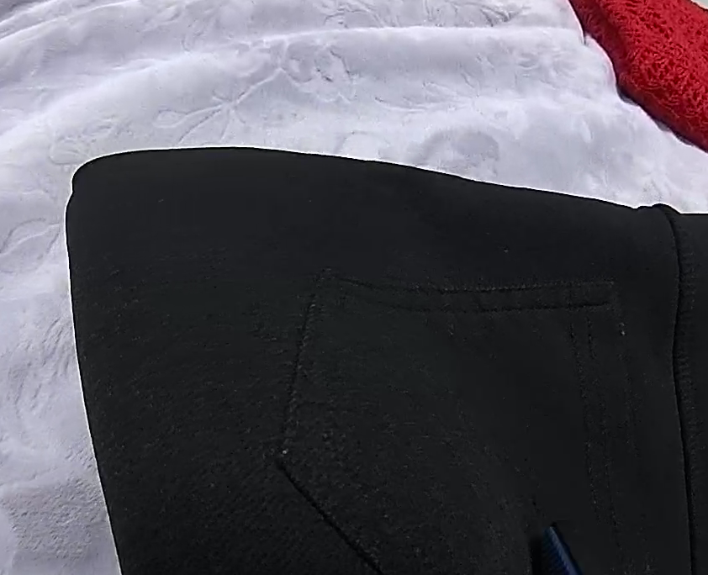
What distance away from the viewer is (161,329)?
8.8cm

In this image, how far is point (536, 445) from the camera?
0.110m

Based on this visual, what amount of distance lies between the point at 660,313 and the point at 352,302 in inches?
3.88

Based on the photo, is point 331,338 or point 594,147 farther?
point 594,147

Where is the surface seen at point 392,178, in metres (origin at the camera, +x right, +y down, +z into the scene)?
(0.009, -0.028, 0.129)

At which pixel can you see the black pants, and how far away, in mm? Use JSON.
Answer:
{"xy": [409, 410], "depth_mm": 96}

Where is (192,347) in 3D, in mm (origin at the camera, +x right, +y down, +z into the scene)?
(-28, 10, 87)

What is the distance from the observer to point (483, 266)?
12.5cm

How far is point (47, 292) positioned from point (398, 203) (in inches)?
5.42

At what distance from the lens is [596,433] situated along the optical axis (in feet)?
0.387

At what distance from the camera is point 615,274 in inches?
5.40

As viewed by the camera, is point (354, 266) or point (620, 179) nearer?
point (354, 266)

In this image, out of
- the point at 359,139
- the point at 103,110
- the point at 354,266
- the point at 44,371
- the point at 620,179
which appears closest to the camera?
the point at 354,266

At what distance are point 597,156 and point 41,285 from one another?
328 mm

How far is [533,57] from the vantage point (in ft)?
1.099

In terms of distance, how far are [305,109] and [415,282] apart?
0.552 ft

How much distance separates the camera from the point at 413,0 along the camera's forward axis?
0.327m

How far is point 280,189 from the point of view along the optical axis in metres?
0.115
